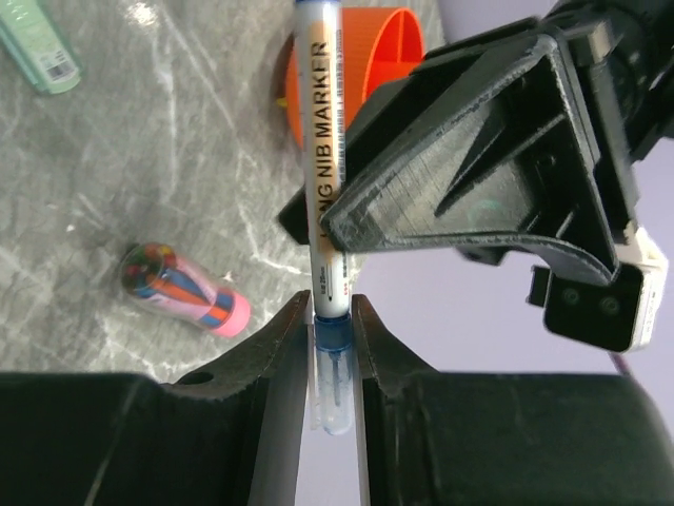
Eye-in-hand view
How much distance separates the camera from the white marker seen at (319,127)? 4.1 inches
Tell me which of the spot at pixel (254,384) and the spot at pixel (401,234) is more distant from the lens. the spot at pixel (401,234)
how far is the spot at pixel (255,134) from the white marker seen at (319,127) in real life 11.7 inches
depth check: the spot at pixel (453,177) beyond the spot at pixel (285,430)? yes
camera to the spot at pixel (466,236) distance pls 5.0 inches
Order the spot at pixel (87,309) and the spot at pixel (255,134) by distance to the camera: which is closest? the spot at pixel (87,309)
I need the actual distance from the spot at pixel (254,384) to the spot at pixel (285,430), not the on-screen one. 0.8 inches
